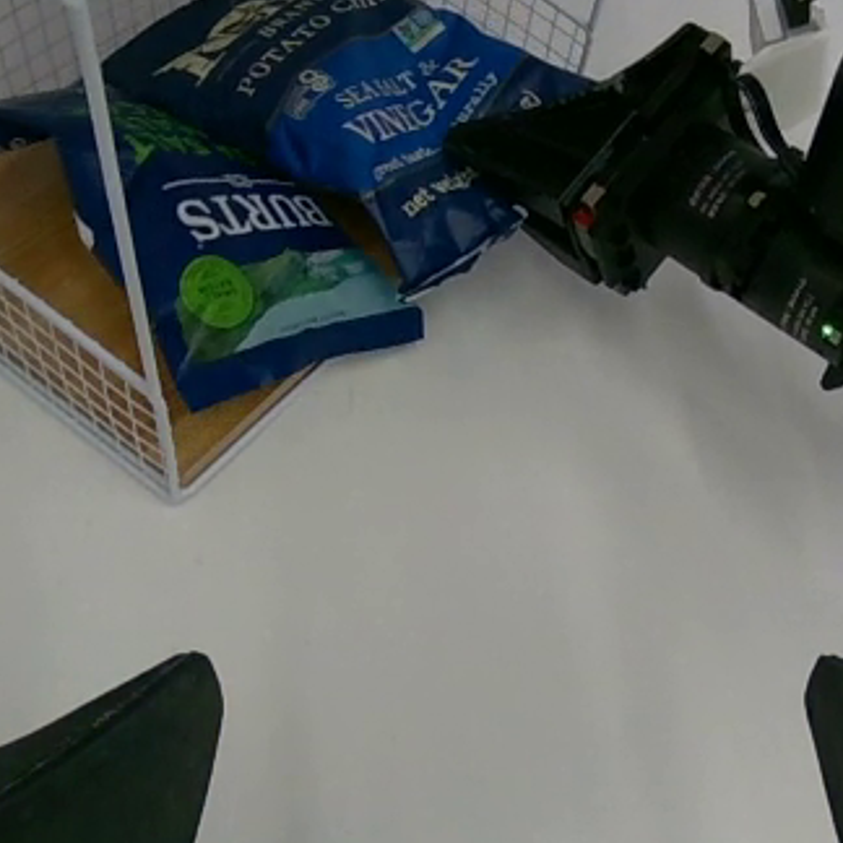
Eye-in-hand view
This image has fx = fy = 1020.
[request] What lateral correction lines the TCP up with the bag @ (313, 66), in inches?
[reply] 4.0 in to the left
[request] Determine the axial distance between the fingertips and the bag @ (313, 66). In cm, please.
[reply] 38.1 cm
